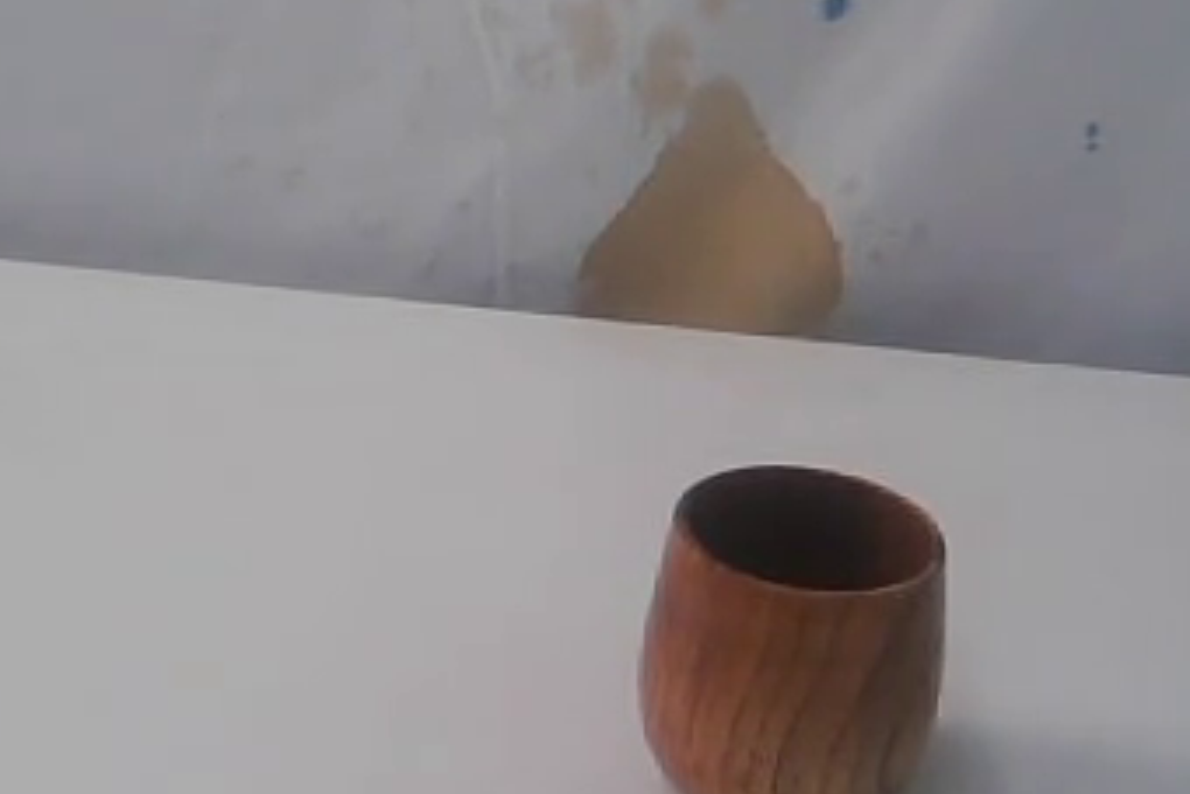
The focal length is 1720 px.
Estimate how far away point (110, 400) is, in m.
0.645
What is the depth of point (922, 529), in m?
0.421
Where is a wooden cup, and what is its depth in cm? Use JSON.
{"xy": [789, 669], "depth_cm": 39.2}
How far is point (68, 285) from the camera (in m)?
0.748
